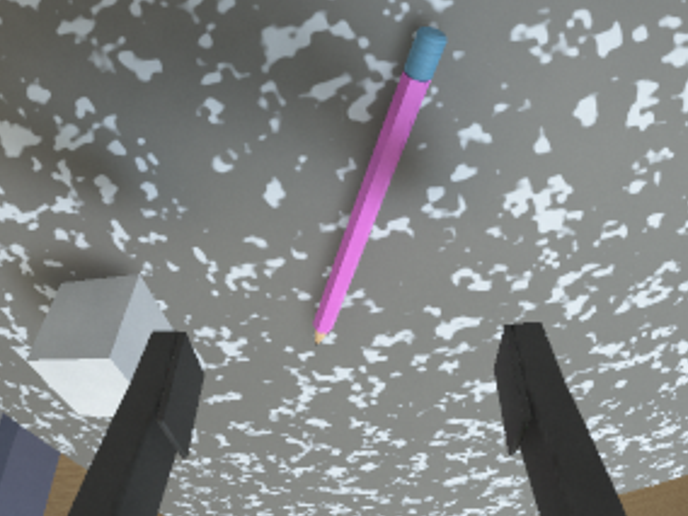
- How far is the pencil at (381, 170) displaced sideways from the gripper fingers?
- 1.1 centimetres right
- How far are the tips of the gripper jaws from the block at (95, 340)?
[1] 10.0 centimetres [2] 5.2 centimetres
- [1] 10.0 centimetres
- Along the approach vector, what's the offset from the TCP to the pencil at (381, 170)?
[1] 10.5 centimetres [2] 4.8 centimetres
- [2] 4.8 centimetres
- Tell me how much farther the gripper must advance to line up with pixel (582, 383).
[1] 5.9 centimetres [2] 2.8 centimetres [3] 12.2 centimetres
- [1] 5.9 centimetres
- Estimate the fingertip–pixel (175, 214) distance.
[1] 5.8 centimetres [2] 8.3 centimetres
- [2] 8.3 centimetres
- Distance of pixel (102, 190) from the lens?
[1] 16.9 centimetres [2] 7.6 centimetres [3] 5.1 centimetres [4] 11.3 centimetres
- [1] 16.9 centimetres
